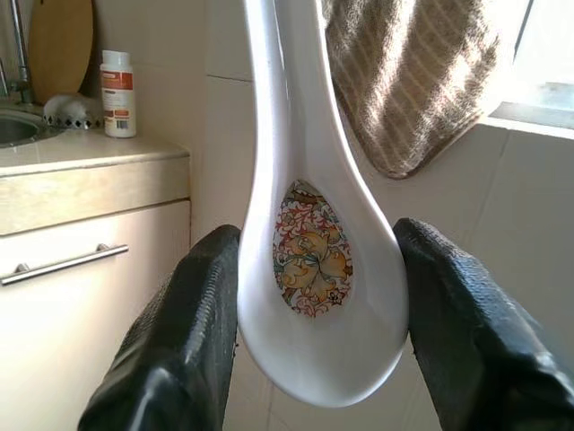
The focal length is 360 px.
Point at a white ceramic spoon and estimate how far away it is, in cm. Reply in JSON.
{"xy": [329, 359], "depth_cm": 9.4}
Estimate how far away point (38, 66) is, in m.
0.81
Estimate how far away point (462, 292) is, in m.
0.06
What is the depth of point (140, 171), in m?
0.53
